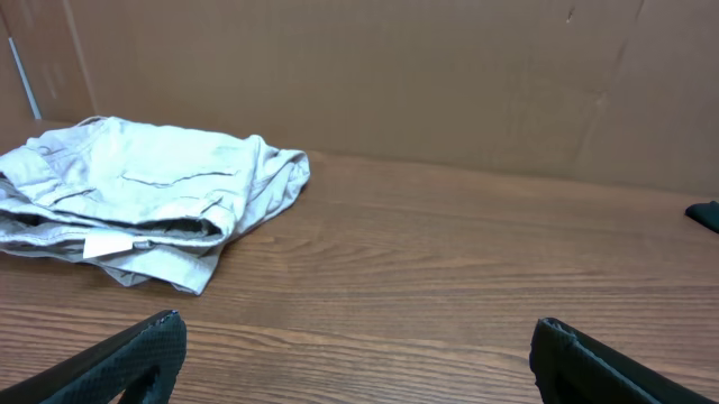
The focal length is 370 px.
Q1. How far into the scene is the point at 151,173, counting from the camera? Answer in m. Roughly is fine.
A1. 0.42

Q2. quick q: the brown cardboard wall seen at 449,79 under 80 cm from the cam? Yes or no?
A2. Yes

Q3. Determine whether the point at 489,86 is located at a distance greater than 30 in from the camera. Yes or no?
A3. No

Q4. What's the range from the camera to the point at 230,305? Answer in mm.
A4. 312

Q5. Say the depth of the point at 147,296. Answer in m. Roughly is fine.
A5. 0.31

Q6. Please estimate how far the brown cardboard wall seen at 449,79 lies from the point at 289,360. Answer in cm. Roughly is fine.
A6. 46

